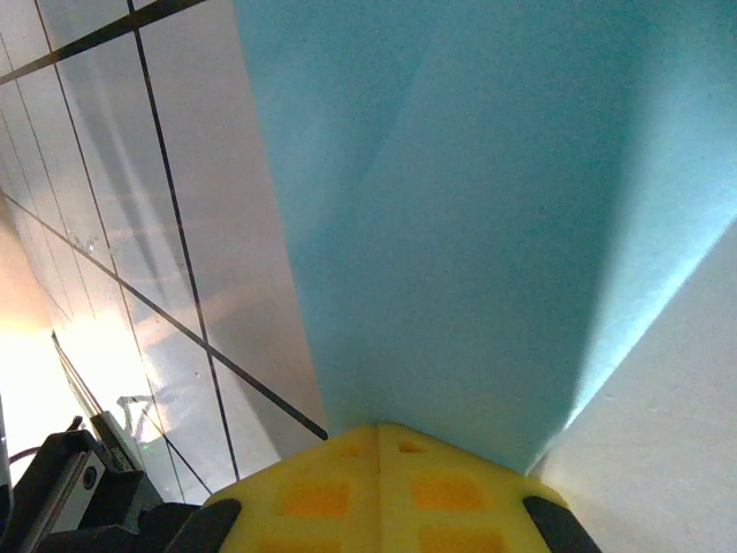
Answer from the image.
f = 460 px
(1) Is the paper @ (495, 207) at less than 3 cm from the camera? True or false?
Solution: False
(2) Is point (451, 282) at less than 10 cm from the camera? True or false?
Solution: True
(3) Is point (435, 423) at less than 20 cm from the camera? True or false?
Solution: True
(4) Is point (721, 431) at less than 2.3 cm from the camera? True or false?
Solution: False
(5) Is point (230, 509) at less than 9 cm from the camera? True or false?
Solution: True
(6) Is point (260, 146) at less than 23 cm from the camera? True or false?
Solution: True
(7) From the camera's point of view, which is nearer: point (62, 121) or point (177, 192)?
Solution: point (177, 192)
(8) I'm wondering how far point (62, 121) is from the paper @ (495, 207). (Unit: cm)
Solution: 23
